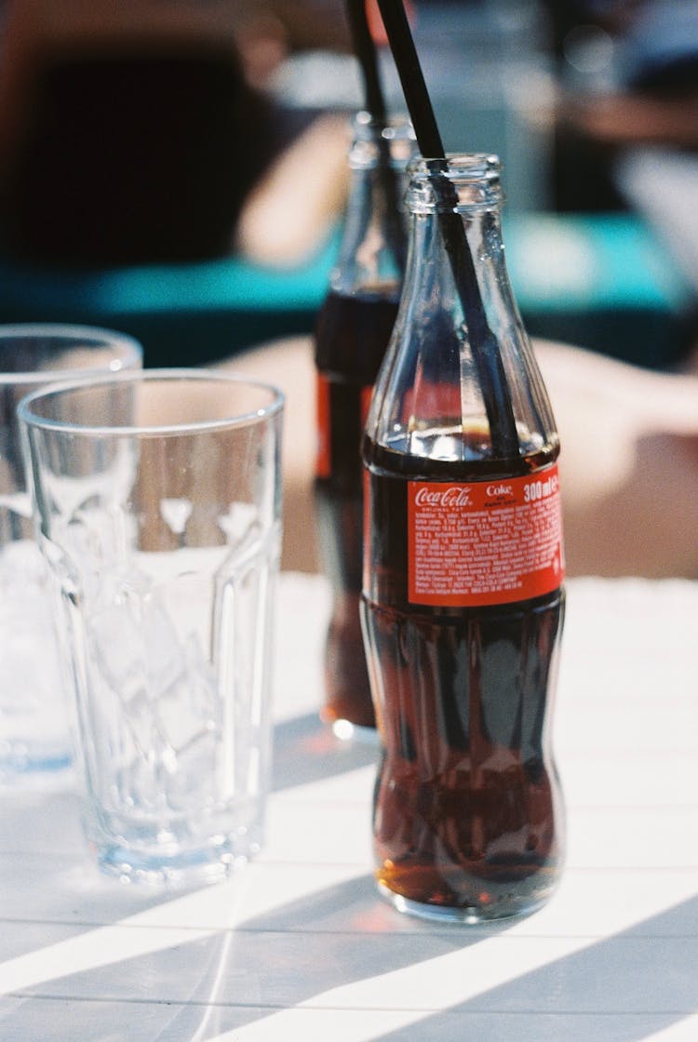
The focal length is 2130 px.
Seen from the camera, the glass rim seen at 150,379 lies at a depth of 69.2 centimeters.
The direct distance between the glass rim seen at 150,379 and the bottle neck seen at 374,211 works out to 10.9 centimeters.
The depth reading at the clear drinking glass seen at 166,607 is 65.7 centimeters.
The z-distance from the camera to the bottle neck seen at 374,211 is 74.4 centimeters.
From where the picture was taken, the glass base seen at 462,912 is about 63.2 centimeters away.
